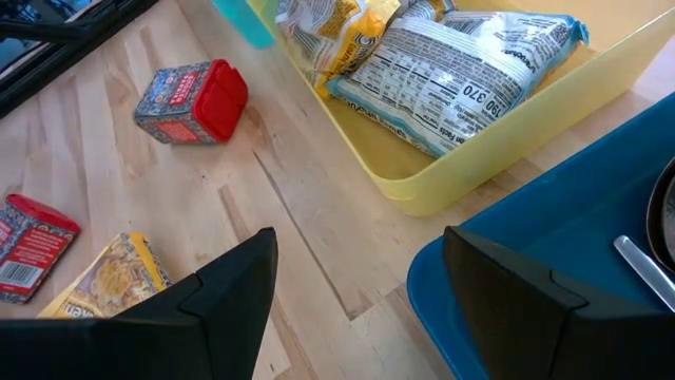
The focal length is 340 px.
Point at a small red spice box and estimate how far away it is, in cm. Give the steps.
Location: (188, 111)
Edges: (139, 101), (245, 101)
Apparent size = 245 - 139 = 106 px
Real size ~ 9.6 cm
Depth = focal length * real size / apparent size = 340 * 9.6 / 106 = 30.8 cm
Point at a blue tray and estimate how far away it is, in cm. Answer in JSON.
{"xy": [559, 221], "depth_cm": 17.7}
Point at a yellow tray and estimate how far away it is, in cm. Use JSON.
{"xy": [423, 184], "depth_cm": 16.6}
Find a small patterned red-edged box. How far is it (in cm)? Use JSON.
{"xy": [38, 231], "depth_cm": 30.1}
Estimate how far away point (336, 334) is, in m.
0.203
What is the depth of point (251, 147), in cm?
30.2
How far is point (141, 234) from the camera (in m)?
0.273
